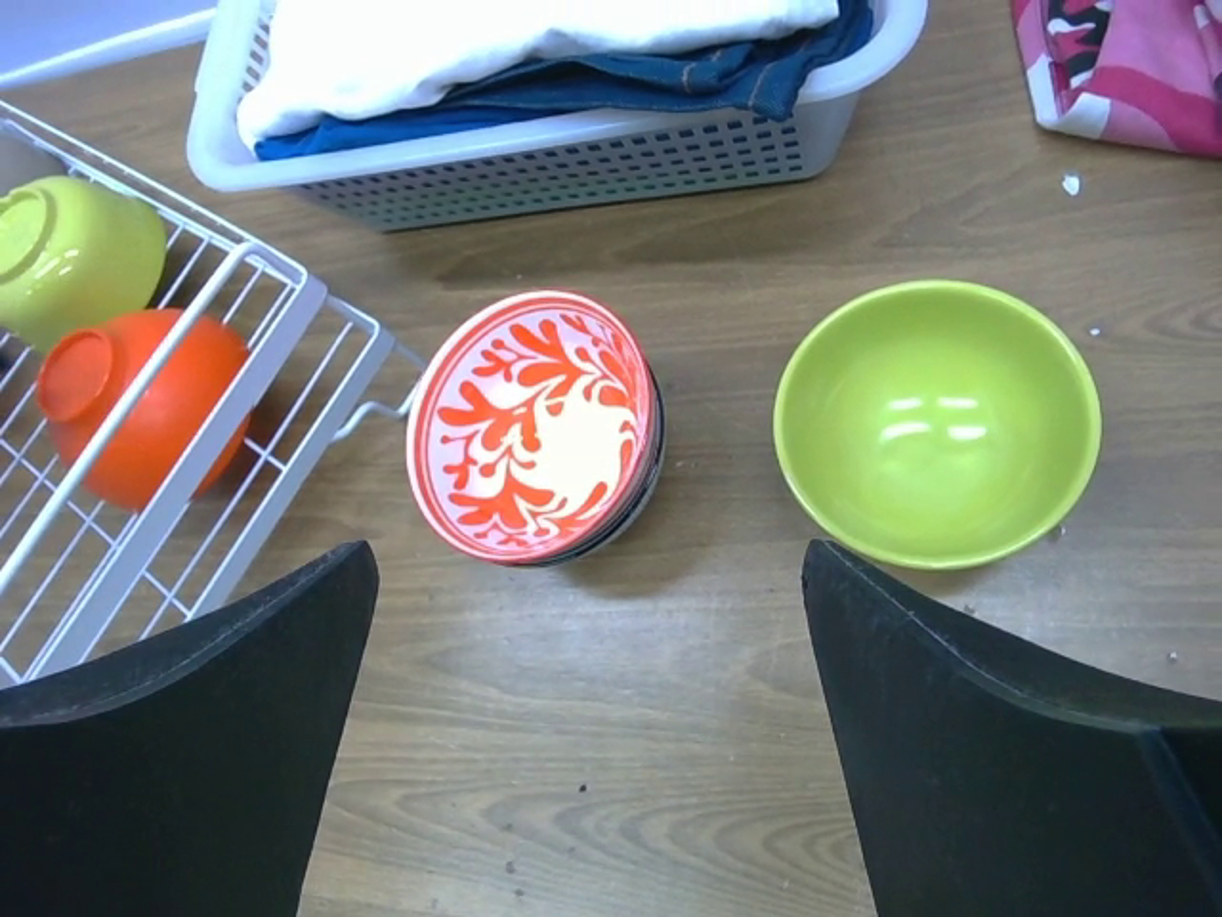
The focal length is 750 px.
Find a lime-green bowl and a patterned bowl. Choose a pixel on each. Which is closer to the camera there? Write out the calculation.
Lime-green bowl: at (936, 423), depth: about 30.4 cm
Patterned bowl: at (537, 426), depth: about 35.2 cm
Compare the depths: 30.4 < 35.2
Closer: lime-green bowl
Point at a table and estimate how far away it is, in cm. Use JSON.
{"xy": [669, 767], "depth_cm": 32.0}
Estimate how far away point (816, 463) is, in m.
0.297
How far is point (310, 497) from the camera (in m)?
0.418
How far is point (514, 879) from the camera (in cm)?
32.6
